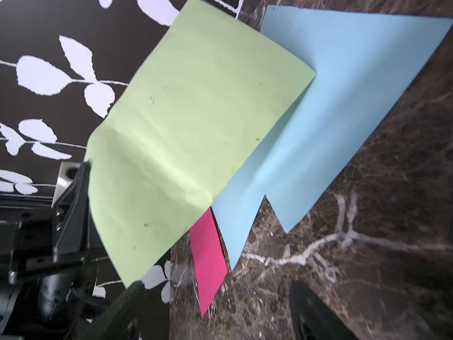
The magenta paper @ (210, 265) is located 264 millimeters from the end effector's fingertips.
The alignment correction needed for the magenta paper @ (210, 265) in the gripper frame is 16 millimeters to the left and 198 millimeters down.
